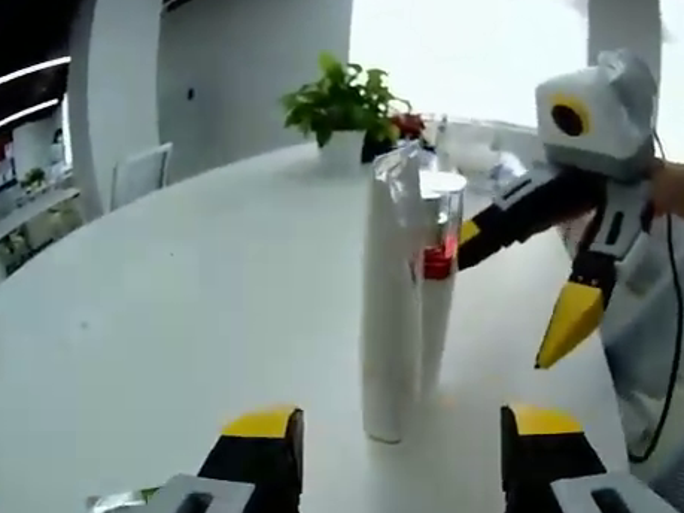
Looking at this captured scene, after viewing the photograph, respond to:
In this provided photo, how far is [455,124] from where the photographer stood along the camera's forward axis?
149.7cm

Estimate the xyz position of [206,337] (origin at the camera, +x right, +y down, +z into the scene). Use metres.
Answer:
(-0.142, 0.080, 0.296)

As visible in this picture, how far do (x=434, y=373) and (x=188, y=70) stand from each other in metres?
3.347

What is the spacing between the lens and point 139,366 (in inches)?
10.10

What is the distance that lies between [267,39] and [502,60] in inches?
74.98

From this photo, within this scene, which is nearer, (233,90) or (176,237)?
(176,237)

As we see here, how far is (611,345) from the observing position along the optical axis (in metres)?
0.229

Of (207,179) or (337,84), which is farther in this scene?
(207,179)

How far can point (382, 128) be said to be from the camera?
92.4 centimetres

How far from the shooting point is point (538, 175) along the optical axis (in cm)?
19.5

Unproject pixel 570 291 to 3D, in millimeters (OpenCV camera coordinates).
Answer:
(116, 17, 130)

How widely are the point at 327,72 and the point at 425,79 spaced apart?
1.490 metres

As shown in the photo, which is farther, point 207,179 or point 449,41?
point 449,41

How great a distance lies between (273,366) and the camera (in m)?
0.262

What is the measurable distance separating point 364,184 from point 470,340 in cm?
59.1

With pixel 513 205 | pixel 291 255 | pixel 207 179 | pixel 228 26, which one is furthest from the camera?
pixel 228 26

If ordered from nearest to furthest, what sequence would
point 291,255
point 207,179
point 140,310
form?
point 140,310
point 291,255
point 207,179

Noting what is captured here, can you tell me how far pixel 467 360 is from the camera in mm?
252

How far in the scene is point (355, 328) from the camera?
302 mm

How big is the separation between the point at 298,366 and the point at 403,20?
252.1 centimetres

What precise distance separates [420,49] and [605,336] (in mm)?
2353

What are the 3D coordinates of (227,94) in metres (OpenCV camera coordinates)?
(-1.095, -1.462, 2.473)

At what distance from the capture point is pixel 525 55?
162.8 cm
